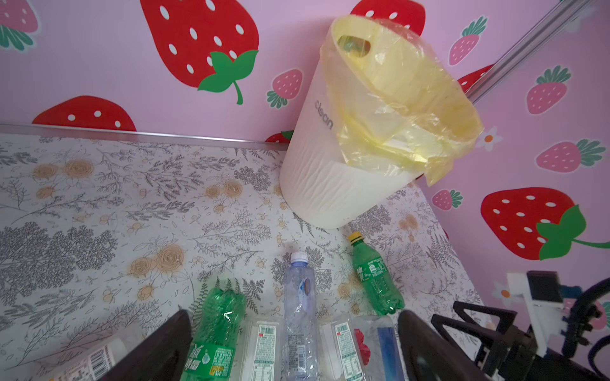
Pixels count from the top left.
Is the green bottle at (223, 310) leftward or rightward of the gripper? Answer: left
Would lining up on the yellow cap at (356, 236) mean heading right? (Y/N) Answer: Y
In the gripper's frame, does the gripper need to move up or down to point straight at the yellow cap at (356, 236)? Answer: down
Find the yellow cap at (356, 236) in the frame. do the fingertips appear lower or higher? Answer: lower
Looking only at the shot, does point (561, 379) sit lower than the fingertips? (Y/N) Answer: Y
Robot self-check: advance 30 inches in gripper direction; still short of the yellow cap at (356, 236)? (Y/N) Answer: N
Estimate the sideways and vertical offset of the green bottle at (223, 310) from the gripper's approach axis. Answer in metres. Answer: left 0.101 metres, down 0.179 metres
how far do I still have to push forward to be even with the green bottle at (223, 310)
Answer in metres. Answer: 0.146 metres
